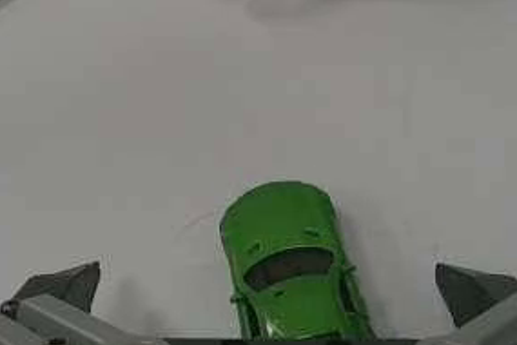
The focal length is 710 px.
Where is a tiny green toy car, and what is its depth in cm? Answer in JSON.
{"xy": [292, 276], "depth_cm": 21.1}
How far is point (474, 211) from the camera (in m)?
0.235
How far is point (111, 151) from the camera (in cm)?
27.9
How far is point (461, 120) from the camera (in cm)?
25.7
